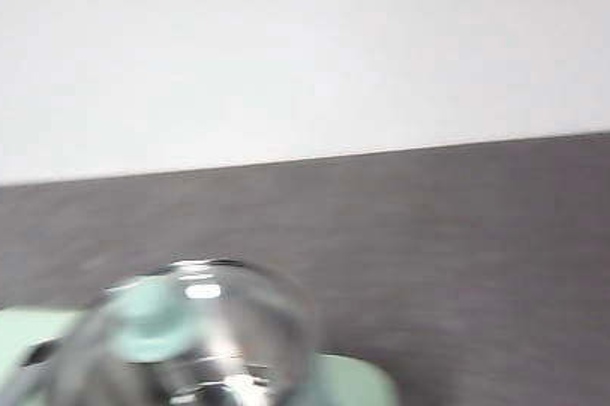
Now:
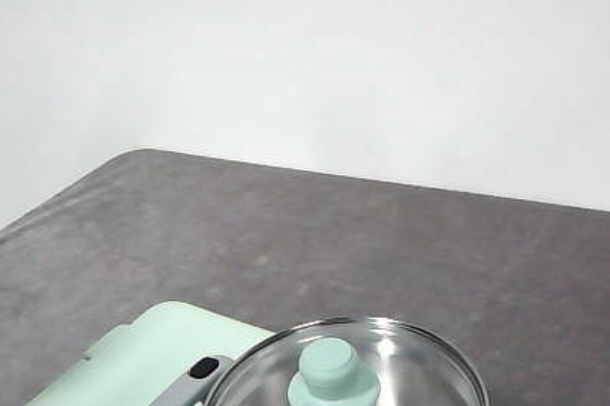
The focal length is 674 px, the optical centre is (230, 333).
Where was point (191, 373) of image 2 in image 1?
[26, 364]
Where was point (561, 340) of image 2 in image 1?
[379, 266]
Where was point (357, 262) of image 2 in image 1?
[186, 244]
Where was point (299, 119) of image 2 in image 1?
[100, 124]
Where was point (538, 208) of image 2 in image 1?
[337, 162]
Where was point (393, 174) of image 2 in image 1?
[203, 160]
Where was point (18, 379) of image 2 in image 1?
out of view
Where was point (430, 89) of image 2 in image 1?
[215, 70]
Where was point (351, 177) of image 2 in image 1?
[165, 171]
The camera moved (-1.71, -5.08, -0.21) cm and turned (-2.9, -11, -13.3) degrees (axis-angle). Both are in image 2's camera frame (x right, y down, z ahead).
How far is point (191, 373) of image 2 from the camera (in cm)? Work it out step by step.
Match in image 1: (26, 364)
Lens distortion: small
With the camera's turn undone = (26, 364) rotated by (2.9, 11, 13.3) degrees = (162, 298)
Parallax in y = 298 - 373 = -75 px
Pixels from centre = 298 - 333 = -35 px
Depth = (focal length * move down - pixels from centre * move ahead) / parallax = (674 * (-5.08) - (-35) * (-0.21)) / (-75) = (-3423.92 - 7.35) / (-75) = -3431.27 / (-75) = 45.8 cm
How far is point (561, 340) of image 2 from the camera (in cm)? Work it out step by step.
Match in image 1: (379, 266)
Lens distortion: small
With the camera's turn undone = (379, 266) rotated by (2.9, 11, 13.3) degrees = (539, 280)
Parallax in y = 280 - 340 = -60 px
Pixels from centre = 280 - 333 = -53 px
Depth = (focal length * move down - pixels from centre * move ahead) / parallax = (674 * (-5.08) - (-53) * (-0.21)) / (-60) = (-3423.92 - 11.13) / (-60) = -3435.05 / (-60) = 57.3 cm
